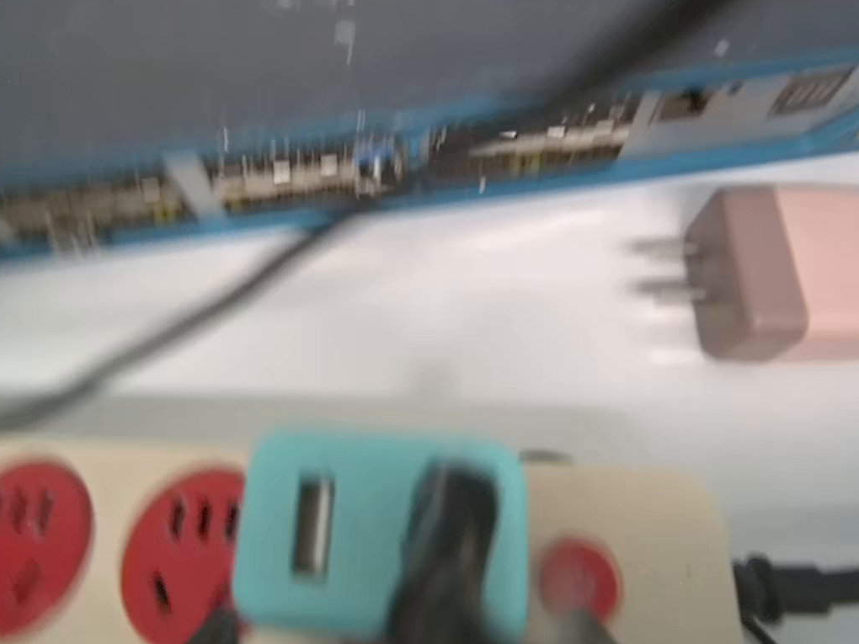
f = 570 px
Input: If the pink adapter at pixel (815, 273) and the red button at pixel (575, 580) swapped places, would the pink adapter at pixel (815, 273) end up farther left in the picture?
Output: yes
Input: Is pulling the pink adapter at pixel (815, 273) to the left in the photo a way to move it away from the teal USB adapter at pixel (381, 525)?
Output: no
Input: Scanning sideways across the image, starting from which edge, left or right, would the red button at pixel (575, 580) turn up later?
Output: left
Input: A time-of-flight sensor at the camera times light round trips. Which gives the shorter round trip: the red button at pixel (575, 580) or the teal USB adapter at pixel (381, 525)?
Output: the teal USB adapter
